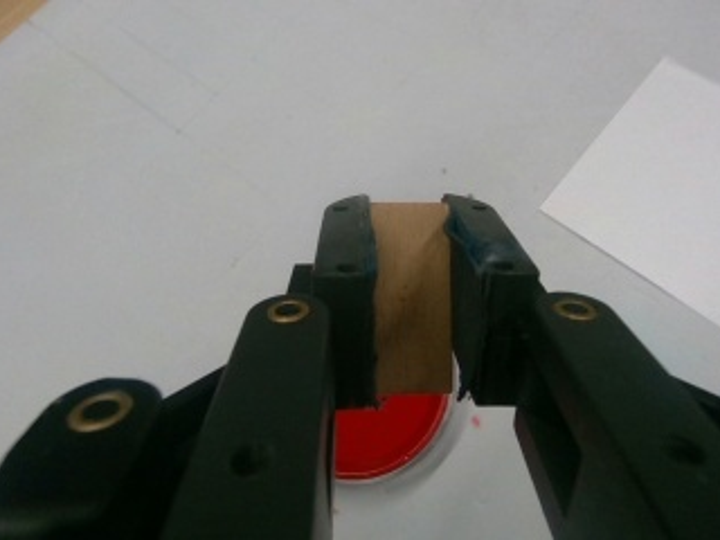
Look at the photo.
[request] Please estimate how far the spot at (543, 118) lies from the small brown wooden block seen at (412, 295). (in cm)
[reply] 17.6 cm
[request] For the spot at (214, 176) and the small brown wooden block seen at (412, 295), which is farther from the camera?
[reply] the spot at (214, 176)
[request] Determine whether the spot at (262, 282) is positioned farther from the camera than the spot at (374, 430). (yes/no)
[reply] yes
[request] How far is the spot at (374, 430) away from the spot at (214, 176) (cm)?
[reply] 15.3 cm
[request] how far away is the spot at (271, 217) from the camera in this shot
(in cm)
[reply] 24.2 cm
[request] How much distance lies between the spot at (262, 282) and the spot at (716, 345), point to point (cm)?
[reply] 19.5 cm
